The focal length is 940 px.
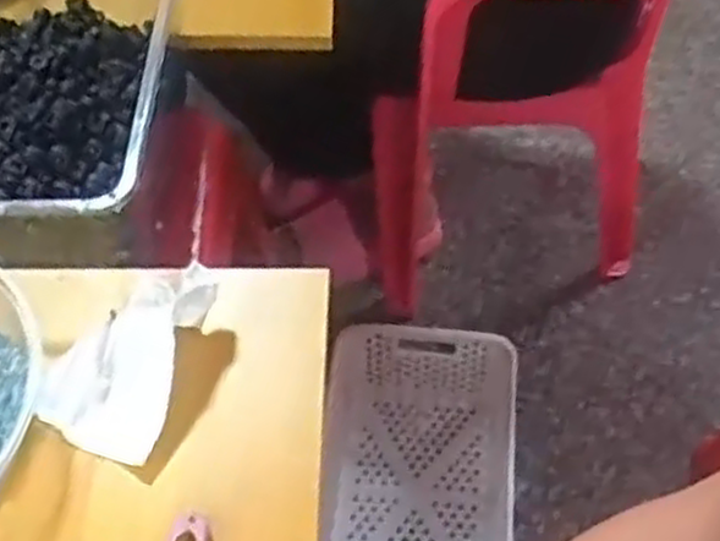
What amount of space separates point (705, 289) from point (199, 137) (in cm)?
74.8

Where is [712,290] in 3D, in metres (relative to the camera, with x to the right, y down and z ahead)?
(0.478, 0.027, 1.233)

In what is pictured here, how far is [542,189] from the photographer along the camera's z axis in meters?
1.341

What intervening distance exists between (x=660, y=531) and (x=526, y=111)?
0.704 meters

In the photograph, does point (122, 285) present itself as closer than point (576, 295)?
Yes

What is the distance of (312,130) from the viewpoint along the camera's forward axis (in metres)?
1.096

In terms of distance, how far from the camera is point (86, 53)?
0.725 m

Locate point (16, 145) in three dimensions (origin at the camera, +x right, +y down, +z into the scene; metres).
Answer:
(-0.220, -0.081, 0.635)

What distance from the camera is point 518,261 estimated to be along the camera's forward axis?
1.253 m

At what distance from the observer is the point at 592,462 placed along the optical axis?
1.087 m

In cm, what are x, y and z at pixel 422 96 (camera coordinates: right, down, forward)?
(7.0, -19.2, 104.0)

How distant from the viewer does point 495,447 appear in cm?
109.7

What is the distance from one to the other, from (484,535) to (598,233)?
0.453m

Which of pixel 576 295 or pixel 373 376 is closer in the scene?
pixel 373 376

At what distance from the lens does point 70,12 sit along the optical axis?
0.756m

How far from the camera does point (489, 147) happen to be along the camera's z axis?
136.8 cm

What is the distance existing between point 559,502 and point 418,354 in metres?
0.236

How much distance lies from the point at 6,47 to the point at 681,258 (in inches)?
35.18

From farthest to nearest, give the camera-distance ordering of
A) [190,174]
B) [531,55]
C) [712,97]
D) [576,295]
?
[712,97], [576,295], [531,55], [190,174]

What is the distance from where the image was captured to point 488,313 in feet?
4.083

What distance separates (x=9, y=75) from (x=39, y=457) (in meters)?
0.297

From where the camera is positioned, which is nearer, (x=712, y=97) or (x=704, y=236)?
(x=704, y=236)

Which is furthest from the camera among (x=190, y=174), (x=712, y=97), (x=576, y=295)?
(x=712, y=97)
